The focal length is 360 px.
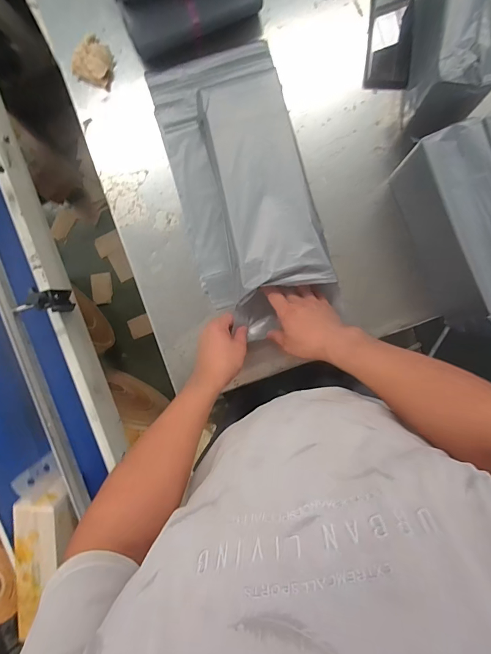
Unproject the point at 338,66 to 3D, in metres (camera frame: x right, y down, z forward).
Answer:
(0.176, -0.494, 0.679)

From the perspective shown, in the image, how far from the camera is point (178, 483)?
461mm

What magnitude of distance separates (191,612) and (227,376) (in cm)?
34.8

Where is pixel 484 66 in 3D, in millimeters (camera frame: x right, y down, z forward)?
(339, -370, 509)

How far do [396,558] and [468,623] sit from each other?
41 millimetres

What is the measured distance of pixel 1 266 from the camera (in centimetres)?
77.3

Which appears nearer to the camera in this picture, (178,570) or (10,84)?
(178,570)

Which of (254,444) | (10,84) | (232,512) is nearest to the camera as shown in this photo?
(232,512)

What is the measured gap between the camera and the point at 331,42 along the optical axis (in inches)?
26.69

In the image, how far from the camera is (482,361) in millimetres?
1398

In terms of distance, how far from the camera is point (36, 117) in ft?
5.026

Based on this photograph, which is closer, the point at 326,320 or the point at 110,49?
the point at 326,320

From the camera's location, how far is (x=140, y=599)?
0.800 feet

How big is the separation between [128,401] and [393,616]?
3.725 feet

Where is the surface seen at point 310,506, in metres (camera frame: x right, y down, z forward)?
(0.046, 0.129, 0.263)

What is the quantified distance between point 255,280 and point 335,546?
0.402 m

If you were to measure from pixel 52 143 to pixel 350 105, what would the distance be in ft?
5.024

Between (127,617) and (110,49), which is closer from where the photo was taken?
(127,617)

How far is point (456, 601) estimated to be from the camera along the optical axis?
0.592ft

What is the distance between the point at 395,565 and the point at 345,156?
649 millimetres

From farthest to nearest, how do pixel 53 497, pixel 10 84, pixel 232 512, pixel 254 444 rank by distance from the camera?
pixel 10 84, pixel 53 497, pixel 254 444, pixel 232 512

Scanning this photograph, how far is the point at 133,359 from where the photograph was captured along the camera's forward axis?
1.505 meters

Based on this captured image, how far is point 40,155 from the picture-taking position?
120.9 centimetres
